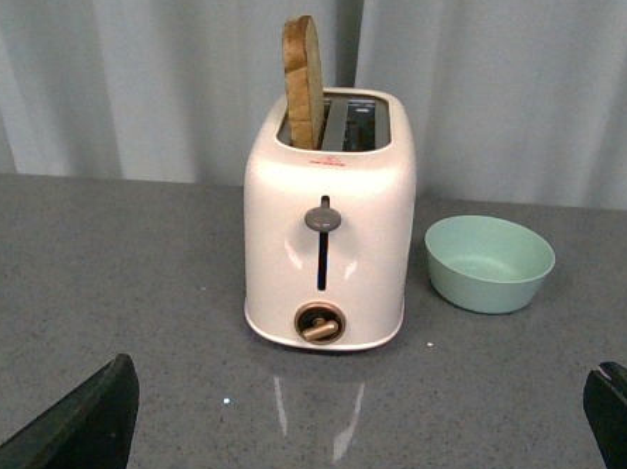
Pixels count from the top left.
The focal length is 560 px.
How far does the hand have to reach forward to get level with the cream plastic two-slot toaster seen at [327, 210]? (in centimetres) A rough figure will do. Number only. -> 26
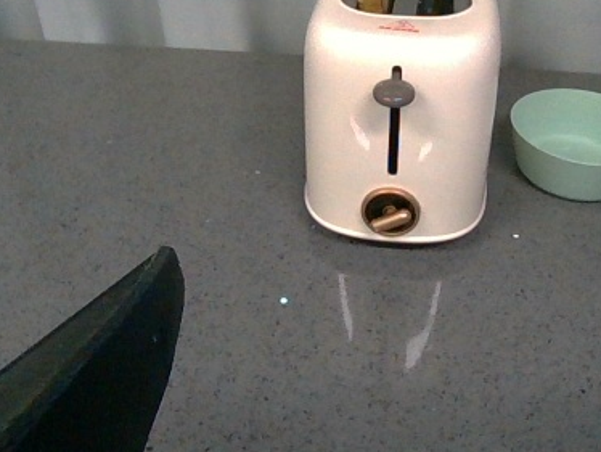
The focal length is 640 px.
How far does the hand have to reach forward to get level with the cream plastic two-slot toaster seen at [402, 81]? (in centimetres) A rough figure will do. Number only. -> 26
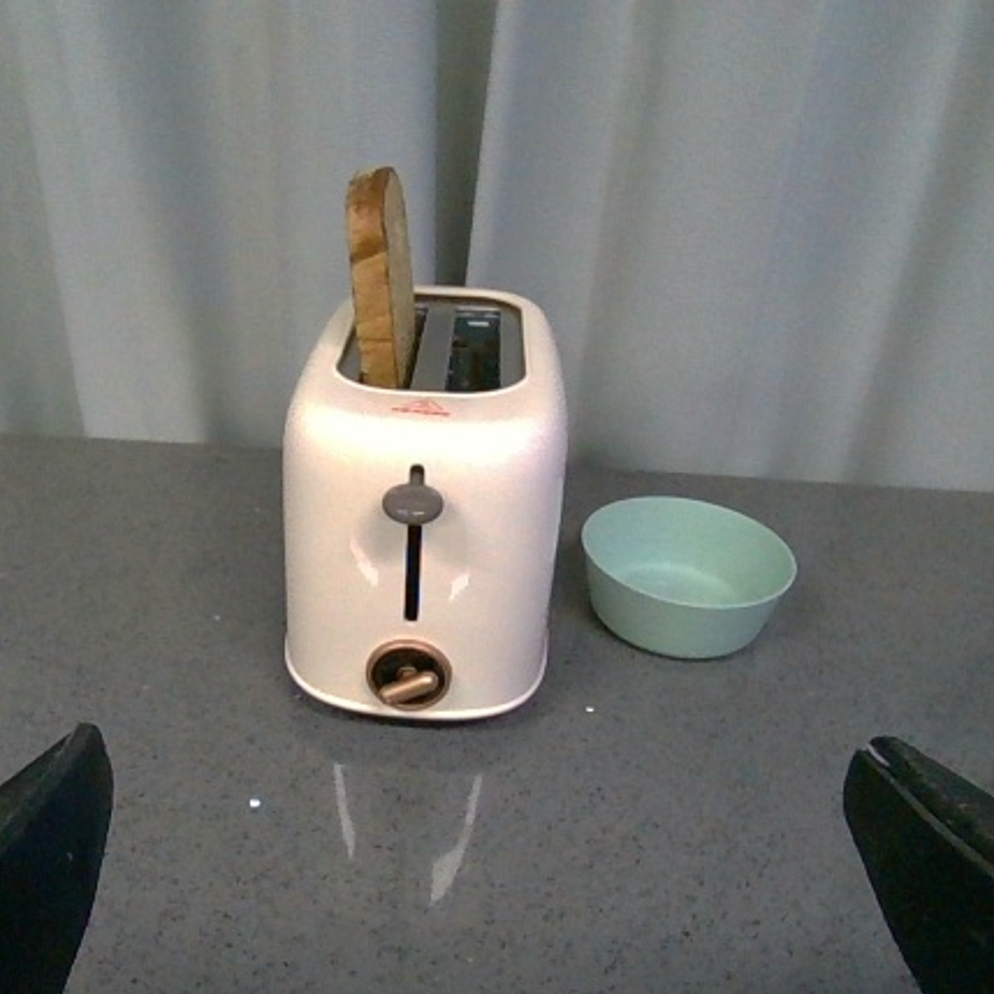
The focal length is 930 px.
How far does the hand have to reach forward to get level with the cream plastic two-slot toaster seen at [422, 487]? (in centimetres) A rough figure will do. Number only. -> 26
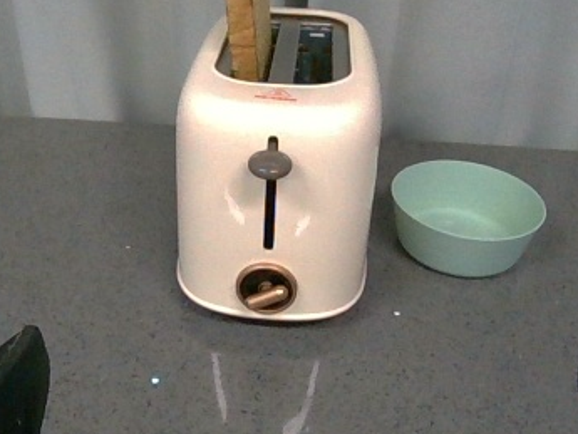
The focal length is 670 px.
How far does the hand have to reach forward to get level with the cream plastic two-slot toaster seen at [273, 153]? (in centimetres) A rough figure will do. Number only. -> 26
